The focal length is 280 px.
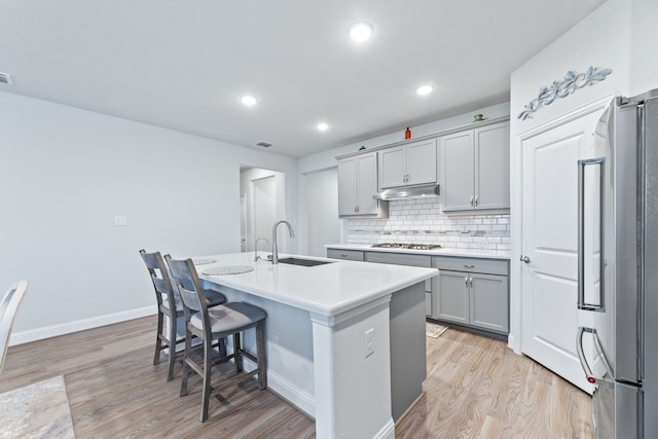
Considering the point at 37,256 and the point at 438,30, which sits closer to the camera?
the point at 438,30

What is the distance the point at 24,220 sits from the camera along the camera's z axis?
2898 mm

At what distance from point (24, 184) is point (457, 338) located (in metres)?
4.79

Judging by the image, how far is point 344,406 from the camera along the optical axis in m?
1.26

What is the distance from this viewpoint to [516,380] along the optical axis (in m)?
2.09

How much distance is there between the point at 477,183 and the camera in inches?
122

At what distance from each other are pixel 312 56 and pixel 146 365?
9.72ft

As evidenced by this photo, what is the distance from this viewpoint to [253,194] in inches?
252

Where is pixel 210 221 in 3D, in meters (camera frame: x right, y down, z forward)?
(-1.85, 0.03, 4.32)

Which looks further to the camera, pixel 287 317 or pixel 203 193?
pixel 203 193

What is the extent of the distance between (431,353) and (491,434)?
978 mm

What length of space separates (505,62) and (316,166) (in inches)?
139

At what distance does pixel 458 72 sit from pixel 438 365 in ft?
8.50

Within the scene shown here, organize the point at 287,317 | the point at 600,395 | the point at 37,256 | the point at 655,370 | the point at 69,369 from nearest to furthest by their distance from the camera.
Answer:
the point at 655,370
the point at 600,395
the point at 287,317
the point at 69,369
the point at 37,256

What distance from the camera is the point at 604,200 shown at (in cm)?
105

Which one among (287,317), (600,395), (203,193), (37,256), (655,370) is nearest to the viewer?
(655,370)

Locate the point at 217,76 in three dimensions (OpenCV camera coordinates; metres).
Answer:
(-1.01, -1.30, 2.52)

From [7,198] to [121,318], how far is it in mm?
1725

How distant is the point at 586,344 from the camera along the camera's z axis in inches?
76.0

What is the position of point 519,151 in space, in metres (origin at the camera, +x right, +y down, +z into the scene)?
(1.70, -0.60, 2.47)

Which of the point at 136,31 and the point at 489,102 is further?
the point at 489,102

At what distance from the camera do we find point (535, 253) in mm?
2312

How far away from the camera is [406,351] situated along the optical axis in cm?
173
